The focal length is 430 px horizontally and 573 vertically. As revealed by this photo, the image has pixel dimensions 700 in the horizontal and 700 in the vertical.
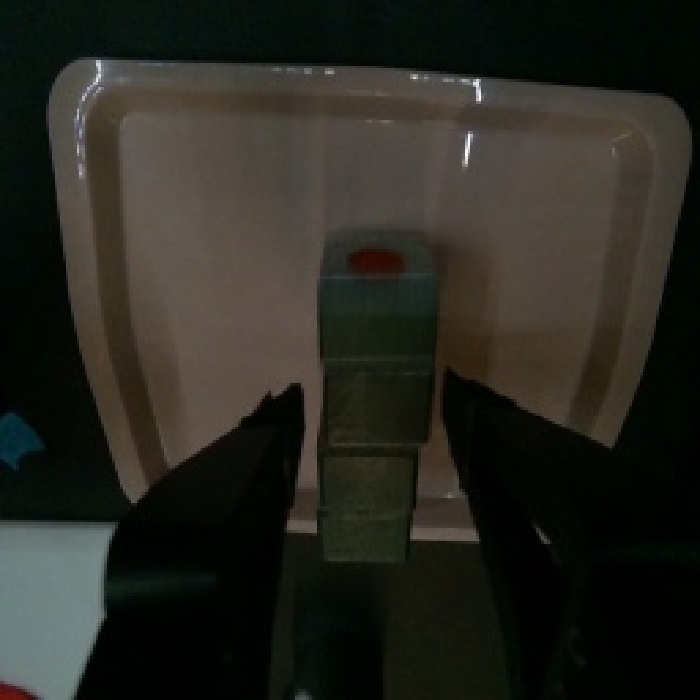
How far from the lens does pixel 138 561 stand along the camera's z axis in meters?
0.07

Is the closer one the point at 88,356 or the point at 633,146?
the point at 633,146

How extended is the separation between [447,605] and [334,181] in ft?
0.60

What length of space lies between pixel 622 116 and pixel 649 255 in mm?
41

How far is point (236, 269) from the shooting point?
0.556 ft

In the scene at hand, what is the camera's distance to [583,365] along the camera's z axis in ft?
0.59

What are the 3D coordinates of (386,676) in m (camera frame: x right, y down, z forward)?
(0.021, 0.152, 0.263)

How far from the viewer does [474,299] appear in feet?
0.56

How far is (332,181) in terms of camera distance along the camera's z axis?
0.513 feet

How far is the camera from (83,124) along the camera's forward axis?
14.5 centimetres

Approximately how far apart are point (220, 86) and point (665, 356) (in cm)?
19.1

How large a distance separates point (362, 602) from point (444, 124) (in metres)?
0.19

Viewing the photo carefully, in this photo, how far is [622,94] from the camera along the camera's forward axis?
0.14 meters

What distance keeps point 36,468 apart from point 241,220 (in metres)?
0.15

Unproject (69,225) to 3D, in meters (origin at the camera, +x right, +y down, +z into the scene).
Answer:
(-0.105, -0.034, 0.157)

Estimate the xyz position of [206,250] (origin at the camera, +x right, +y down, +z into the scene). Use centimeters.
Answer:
(-5.7, -2.9, 16.7)

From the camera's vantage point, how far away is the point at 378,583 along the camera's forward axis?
0.23 m

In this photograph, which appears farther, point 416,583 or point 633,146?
point 416,583

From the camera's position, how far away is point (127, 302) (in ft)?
0.57

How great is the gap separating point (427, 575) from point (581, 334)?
4.81 inches

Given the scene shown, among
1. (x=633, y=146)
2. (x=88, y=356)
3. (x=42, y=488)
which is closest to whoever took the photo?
(x=633, y=146)

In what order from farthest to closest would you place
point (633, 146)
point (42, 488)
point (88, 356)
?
point (42, 488) > point (88, 356) > point (633, 146)

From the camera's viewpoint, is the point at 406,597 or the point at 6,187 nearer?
the point at 6,187
